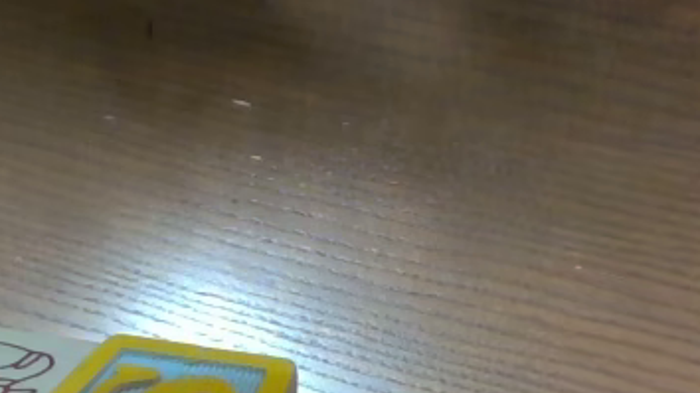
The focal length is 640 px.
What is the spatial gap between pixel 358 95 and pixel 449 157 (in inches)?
1.32

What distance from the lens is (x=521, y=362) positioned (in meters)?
0.203

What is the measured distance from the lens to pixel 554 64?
0.198 meters

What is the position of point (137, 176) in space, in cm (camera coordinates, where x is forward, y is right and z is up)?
(20.5, -6.9, 0.6)

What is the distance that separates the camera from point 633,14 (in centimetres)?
19.6

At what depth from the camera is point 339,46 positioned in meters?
0.200

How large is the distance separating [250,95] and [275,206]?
0.117 feet

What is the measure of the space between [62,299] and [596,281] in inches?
6.80

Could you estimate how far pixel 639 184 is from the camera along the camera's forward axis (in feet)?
0.651

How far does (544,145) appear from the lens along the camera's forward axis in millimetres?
199

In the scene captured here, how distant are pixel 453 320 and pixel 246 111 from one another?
93 millimetres

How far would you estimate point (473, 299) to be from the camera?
0.665 ft

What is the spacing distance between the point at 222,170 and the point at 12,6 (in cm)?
8.6

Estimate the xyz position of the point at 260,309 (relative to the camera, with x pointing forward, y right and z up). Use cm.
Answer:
(20.6, -2.9, -3.7)

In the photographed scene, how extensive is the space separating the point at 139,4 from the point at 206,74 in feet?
0.100

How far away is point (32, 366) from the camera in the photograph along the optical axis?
85 mm

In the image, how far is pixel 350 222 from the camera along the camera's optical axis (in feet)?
0.666

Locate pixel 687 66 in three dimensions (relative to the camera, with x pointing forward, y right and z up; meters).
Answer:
(0.196, 0.098, 0.038)
